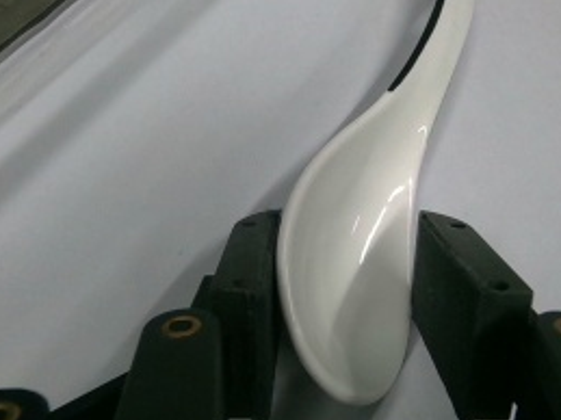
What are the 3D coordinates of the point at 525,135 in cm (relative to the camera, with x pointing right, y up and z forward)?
(6.9, 2.1, 12.8)

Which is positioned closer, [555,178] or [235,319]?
[235,319]

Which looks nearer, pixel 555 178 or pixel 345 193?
pixel 345 193

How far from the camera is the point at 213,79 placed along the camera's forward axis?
0.436 ft

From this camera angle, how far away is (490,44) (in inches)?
5.49

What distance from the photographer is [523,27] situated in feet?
0.47

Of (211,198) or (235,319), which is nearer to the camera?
(235,319)

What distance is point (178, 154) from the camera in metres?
0.12

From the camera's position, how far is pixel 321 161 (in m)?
0.10

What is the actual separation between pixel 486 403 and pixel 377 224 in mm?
40

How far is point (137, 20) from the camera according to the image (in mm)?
140

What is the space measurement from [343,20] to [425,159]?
0.180 feet

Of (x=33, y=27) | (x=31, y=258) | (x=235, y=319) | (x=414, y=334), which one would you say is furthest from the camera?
(x=33, y=27)

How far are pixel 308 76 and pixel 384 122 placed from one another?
1.43 inches

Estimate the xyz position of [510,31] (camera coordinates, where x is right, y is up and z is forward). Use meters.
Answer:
(0.071, 0.055, 0.141)

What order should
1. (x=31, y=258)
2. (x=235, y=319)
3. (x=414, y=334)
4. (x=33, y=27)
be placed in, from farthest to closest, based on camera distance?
(x=33, y=27) > (x=31, y=258) > (x=414, y=334) > (x=235, y=319)

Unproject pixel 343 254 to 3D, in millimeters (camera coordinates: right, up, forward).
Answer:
(13, -9, 96)

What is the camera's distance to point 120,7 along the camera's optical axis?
5.56 inches

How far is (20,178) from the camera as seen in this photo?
12.1 cm

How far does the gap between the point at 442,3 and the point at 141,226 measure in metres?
0.11

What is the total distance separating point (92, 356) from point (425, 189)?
0.08m

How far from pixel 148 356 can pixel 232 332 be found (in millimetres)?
14

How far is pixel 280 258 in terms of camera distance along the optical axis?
89mm
